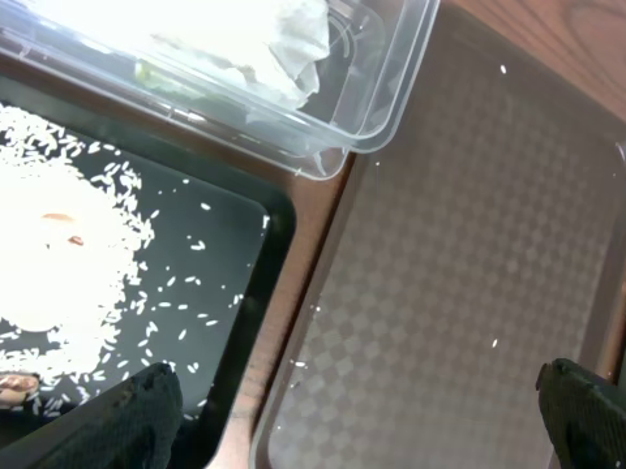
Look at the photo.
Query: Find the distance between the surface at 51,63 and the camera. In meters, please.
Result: 0.263 m
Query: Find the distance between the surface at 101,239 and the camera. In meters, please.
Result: 0.273 m
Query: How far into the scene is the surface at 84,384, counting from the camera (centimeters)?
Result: 26.9 cm
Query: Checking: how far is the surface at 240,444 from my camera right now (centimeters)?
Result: 29.9 cm
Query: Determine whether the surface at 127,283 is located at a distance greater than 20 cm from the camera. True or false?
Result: True
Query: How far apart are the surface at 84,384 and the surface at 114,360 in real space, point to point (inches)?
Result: 0.8 in
